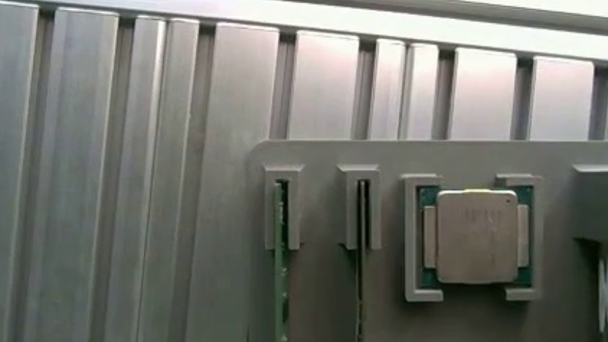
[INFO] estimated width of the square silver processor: 0.038m
